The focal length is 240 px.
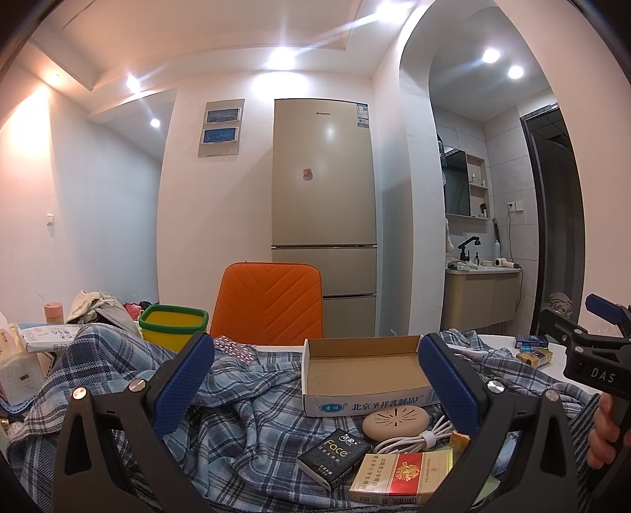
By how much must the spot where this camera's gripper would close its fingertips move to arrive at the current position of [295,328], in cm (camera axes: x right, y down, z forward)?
(-5.7, 15.9, 57.6)

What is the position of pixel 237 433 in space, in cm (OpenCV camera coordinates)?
(-9.2, 20.2, 22.6)

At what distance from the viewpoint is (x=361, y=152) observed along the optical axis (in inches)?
46.14

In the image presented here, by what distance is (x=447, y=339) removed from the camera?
508 mm

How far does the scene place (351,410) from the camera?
279 millimetres

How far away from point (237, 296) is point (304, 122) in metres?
0.94

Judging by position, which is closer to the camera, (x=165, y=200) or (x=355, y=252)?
(x=355, y=252)

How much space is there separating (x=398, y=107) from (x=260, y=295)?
1.48 m

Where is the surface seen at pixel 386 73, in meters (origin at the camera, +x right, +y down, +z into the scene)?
(0.546, -1.447, 1.362)

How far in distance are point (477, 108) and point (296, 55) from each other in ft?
5.69

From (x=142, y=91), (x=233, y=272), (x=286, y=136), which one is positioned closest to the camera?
(x=233, y=272)

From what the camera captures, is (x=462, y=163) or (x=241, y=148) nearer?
(x=241, y=148)

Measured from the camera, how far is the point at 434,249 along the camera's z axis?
132.4 cm

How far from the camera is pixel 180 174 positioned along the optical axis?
1.55 m

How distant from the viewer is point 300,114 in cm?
111.7

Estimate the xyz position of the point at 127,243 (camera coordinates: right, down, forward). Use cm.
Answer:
(-250.6, -27.1, 253.5)

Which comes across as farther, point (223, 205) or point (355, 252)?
point (223, 205)

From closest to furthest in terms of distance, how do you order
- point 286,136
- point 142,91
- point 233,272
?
point 233,272 → point 286,136 → point 142,91

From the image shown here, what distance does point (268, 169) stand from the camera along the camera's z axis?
5.324ft

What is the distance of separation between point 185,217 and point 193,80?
4.245 feet

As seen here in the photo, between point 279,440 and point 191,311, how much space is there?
1.128 feet

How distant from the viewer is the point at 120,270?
95.46 inches

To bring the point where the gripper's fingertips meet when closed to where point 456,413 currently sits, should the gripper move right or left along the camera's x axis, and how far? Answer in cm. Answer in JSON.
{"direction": "right", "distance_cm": 5.2}

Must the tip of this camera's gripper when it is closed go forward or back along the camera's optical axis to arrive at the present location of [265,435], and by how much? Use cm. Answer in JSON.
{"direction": "forward", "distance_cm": 9.0}

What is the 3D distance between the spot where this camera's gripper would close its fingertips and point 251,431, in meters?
0.19

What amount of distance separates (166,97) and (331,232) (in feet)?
6.91

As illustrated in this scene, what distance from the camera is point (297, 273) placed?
0.75m
